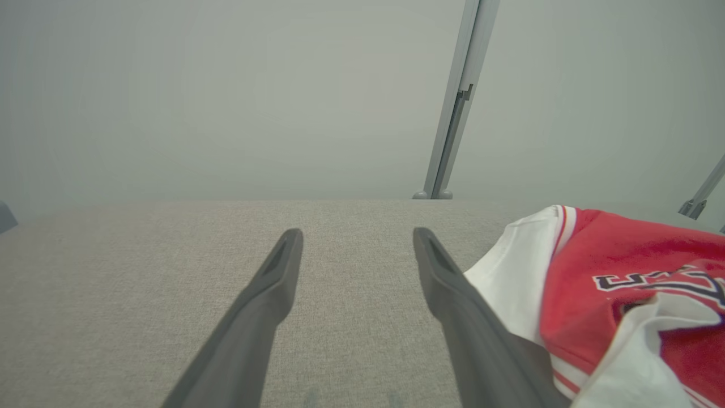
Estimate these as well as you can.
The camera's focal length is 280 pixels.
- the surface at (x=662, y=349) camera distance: 6 inches
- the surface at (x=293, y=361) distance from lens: 7 inches
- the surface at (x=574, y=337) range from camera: 6 inches
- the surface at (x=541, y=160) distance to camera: 29 inches
